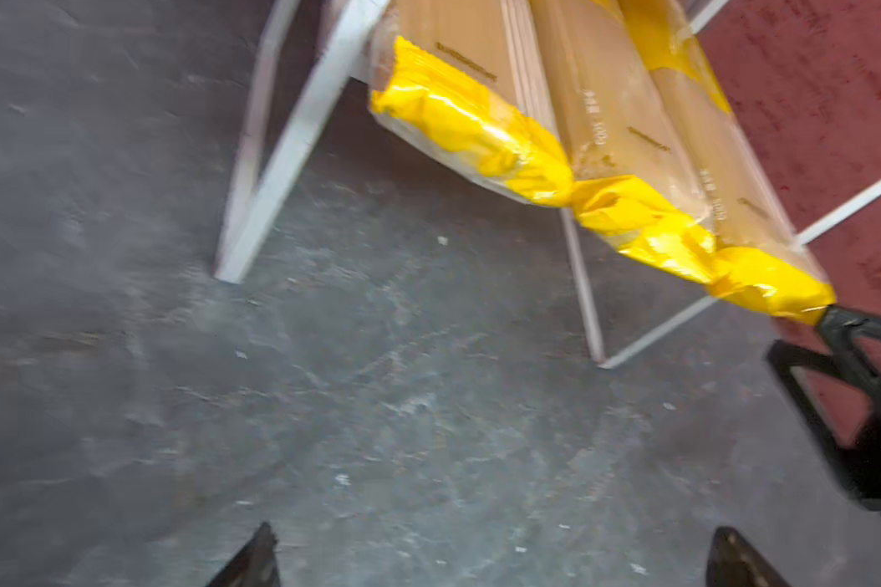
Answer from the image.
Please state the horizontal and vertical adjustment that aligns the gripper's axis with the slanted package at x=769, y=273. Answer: Right by 12.8 centimeters; down by 4.2 centimeters
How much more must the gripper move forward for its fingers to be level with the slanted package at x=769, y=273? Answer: 16.3 centimeters
